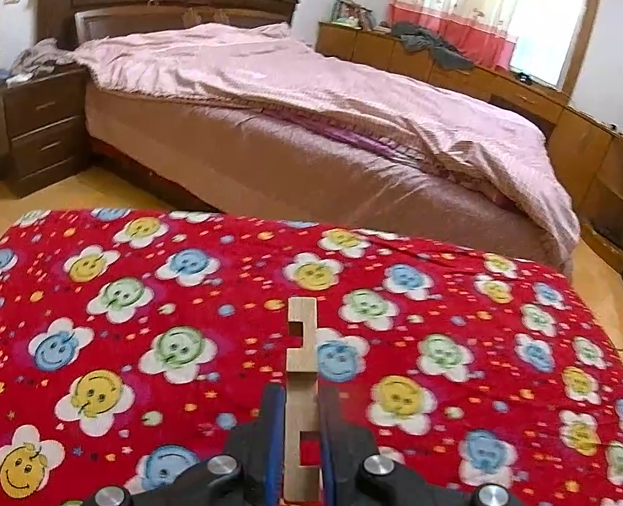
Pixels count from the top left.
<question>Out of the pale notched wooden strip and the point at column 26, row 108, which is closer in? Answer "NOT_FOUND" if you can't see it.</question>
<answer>The pale notched wooden strip</answer>
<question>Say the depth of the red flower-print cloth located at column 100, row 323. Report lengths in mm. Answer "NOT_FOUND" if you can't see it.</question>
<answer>Approx. 188 millimeters</answer>
